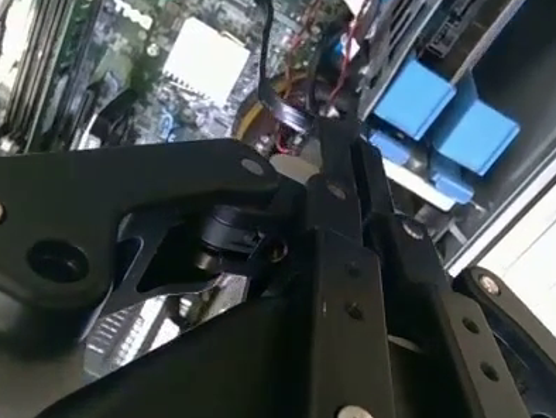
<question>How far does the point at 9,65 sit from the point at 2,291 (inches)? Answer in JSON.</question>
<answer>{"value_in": 15.0}</answer>
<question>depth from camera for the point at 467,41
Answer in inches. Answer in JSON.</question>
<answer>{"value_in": 7.8}</answer>
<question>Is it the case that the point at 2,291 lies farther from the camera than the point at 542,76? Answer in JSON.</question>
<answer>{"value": false}</answer>
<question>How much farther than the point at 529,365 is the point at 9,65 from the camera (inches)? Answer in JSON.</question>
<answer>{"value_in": 11.7}</answer>
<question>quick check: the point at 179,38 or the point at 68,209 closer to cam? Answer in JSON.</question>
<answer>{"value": "point at 68,209"}</answer>
